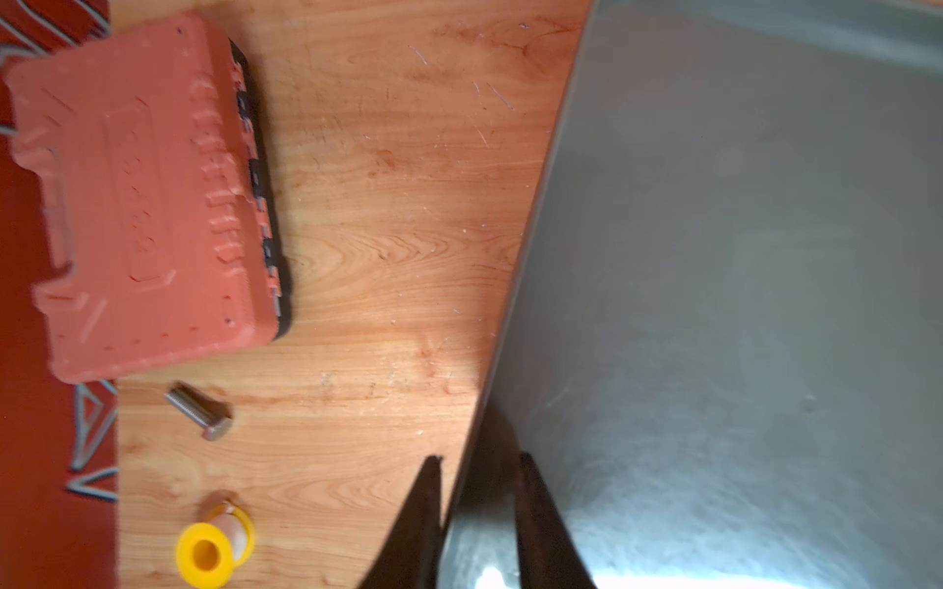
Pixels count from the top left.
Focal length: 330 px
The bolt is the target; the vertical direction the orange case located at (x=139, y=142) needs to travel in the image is down.
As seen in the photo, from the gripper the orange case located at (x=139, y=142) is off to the left.
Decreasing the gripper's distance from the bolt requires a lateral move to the left.
